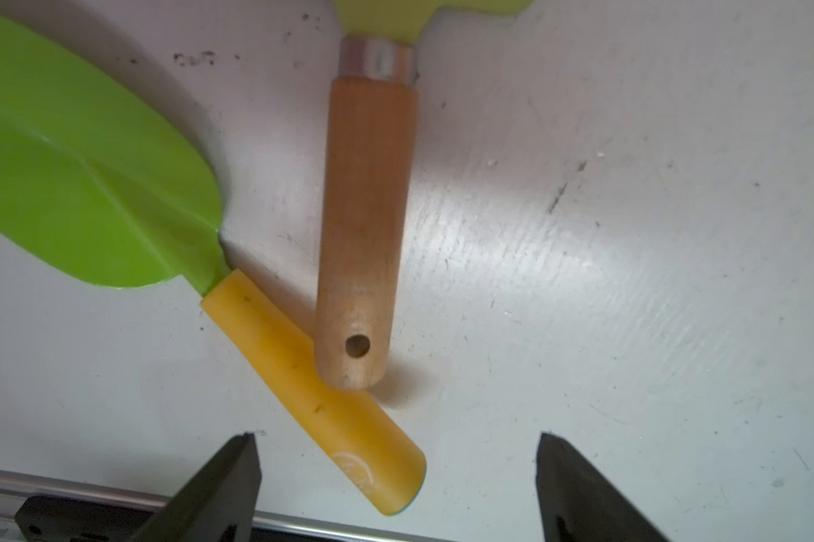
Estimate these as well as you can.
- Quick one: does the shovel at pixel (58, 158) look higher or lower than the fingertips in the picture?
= higher
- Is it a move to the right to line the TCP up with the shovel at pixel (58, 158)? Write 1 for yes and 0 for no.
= 0
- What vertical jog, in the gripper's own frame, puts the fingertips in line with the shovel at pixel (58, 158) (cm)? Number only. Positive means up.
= 6.0
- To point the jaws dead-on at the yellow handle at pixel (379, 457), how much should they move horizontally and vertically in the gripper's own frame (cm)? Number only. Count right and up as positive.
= -0.5, -3.5
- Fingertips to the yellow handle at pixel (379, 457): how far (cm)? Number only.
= 4.4
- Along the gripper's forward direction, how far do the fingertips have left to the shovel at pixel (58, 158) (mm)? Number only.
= 46
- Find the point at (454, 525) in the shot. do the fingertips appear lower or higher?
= higher
